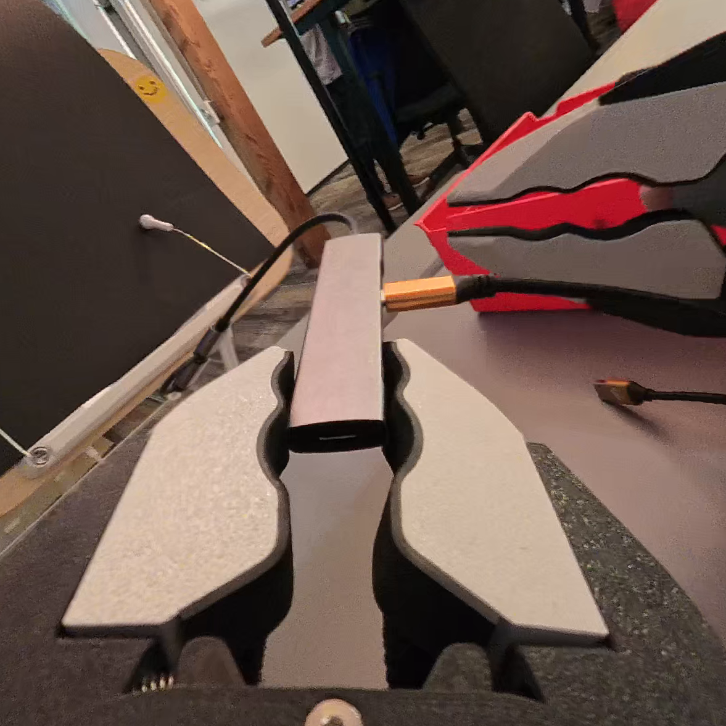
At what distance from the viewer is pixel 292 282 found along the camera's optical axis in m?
3.333

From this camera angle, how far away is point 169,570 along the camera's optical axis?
0.066 m

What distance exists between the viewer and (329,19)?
7.581 ft

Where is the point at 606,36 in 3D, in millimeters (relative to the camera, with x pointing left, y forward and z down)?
(-1986, 4288, -2658)

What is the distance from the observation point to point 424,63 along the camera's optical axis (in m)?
2.938

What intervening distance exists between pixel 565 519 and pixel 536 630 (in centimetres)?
2.1

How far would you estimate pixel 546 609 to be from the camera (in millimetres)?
65

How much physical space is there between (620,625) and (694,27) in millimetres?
1218

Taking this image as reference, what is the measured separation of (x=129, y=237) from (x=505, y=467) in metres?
0.370

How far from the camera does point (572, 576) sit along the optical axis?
70mm

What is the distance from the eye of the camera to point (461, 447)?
9.3 centimetres

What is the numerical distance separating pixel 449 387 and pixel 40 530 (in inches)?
3.15

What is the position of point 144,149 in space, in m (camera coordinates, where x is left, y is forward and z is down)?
(0.175, 0.398, -0.169)

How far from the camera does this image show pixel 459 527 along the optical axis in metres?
0.076

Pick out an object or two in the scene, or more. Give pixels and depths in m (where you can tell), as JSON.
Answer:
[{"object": "gold usb-c plug", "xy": [421, 292], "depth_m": 0.147}, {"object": "red bin", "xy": [517, 298]}, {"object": "slim grey hub", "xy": [344, 305], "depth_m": 0.142}, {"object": "grey table", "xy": [709, 528], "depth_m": 0.228}]
